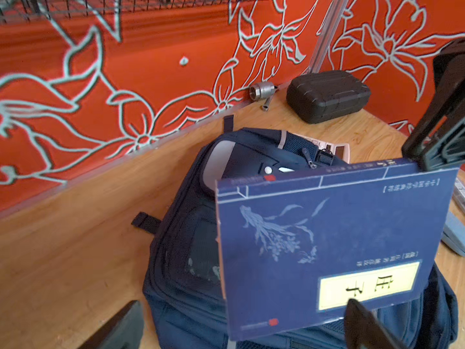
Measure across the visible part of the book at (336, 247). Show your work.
True size ≈ 18.4 cm
Edges: (220, 261), (441, 235)
Apparent size = √((441 − 220)² + (261 − 235)²) = 223 px
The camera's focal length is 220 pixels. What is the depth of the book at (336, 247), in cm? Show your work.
Depth = focal length × true size / apparent size = 220 × 18.4 / 223 = 18.2 cm
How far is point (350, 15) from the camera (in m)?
0.698
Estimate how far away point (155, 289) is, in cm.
26.8
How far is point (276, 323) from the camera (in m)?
0.189
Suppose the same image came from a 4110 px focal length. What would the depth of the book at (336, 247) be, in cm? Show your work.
Depth = focal length × true size / apparent size = 4110 × 18.4 / 223 = 339.1 cm
